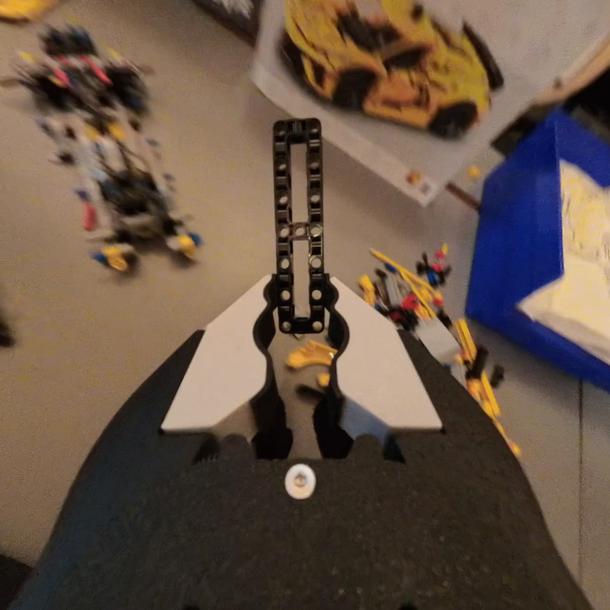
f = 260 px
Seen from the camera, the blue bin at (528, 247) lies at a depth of 253 mm.
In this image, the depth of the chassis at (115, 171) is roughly 179 mm.
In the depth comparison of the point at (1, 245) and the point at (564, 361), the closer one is the point at (1, 245).
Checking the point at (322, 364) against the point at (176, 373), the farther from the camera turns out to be the point at (322, 364).
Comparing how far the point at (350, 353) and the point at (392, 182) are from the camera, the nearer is the point at (350, 353).
